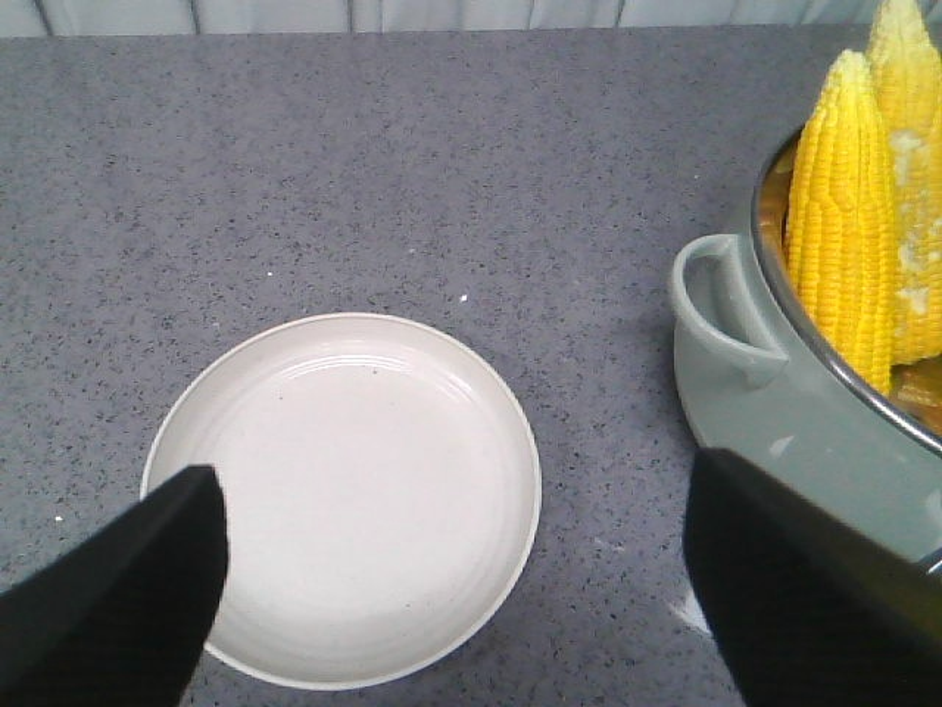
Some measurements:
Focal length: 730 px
Input: Looking through the camera, how would the corn located at [842, 206] have to move, left/right, up/down and forward/back, to end up at the bare white plate located at [371, 449]? I need it in inches.
Output: 8.5 in to the left / 4.7 in down / 2.4 in forward
Input: Robot gripper question: is the pot located at [767, 391] within 17 in of the fingertips in a straight line? Yes or no?
Output: Yes
